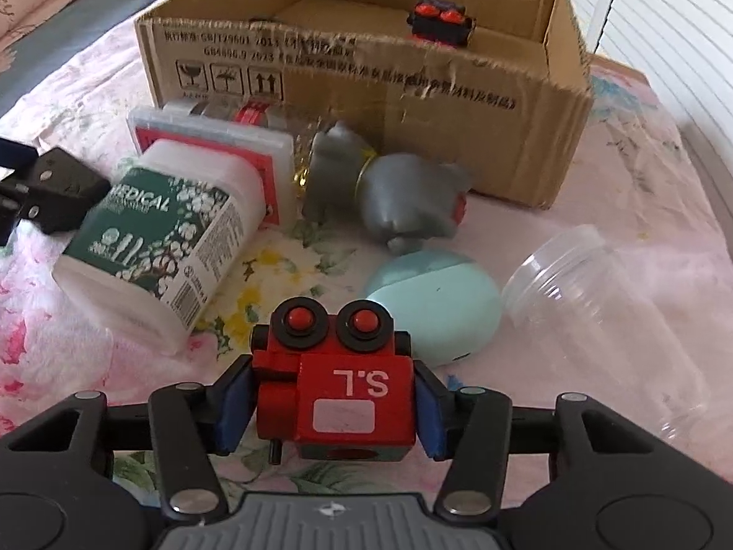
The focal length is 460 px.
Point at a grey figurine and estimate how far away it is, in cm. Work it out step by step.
Position in the image: (408, 201)
Edge pixels: (310, 166), (460, 222)
Span in pixels = sqrt((460 - 310)^2 + (222 - 166)^2) = 160 px
True span ≈ 7.1 cm
Distance = focal length * true span / span in pixels = 460 * 7.1 / 160 = 20.4 cm
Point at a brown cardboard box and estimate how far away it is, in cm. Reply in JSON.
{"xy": [504, 105], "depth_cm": 19.5}
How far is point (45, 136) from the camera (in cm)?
28.5
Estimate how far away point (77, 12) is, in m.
0.68
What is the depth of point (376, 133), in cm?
23.2
